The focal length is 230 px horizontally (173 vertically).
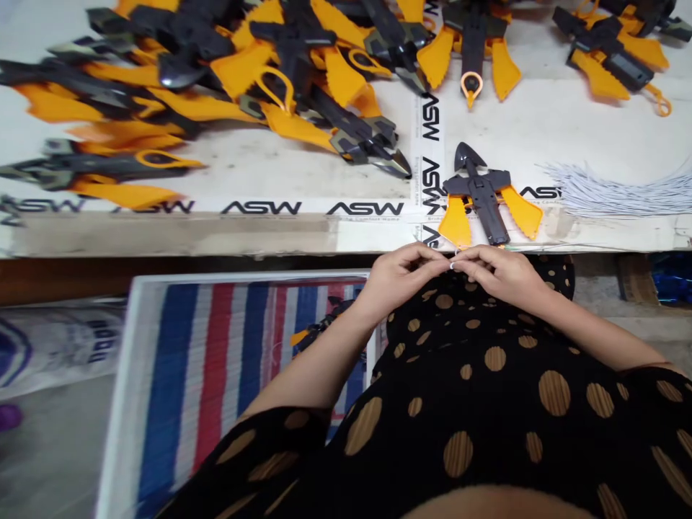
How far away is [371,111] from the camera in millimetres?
384

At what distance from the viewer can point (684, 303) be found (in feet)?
1.262

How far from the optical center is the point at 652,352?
13.8 centimetres

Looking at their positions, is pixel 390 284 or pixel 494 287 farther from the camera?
pixel 390 284

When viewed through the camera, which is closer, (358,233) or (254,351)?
(358,233)

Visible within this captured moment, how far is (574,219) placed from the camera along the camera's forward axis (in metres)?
0.235

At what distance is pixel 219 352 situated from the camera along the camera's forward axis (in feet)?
4.183

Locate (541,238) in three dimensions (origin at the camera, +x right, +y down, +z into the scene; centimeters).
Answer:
(25.7, -4.3, 25.7)

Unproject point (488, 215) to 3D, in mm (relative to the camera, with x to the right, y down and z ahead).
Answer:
(169, -83, 273)

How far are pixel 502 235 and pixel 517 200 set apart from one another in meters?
0.077

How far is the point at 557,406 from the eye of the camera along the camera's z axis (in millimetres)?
131

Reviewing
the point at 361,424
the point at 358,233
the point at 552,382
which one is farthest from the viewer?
the point at 358,233

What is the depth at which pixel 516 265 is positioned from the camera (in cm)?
19.4

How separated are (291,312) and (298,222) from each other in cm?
108.4

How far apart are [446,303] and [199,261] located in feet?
4.792

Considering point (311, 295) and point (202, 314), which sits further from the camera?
point (311, 295)

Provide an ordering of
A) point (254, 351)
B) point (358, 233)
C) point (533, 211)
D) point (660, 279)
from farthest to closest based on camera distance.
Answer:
point (254, 351), point (660, 279), point (358, 233), point (533, 211)

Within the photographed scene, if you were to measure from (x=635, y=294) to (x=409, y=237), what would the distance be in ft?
3.430

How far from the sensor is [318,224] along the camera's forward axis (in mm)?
431

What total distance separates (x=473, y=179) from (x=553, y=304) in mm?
249

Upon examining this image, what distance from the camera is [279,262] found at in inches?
61.90

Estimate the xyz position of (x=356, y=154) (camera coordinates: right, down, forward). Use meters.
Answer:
(0.012, -0.198, 0.376)

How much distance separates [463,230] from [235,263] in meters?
1.529
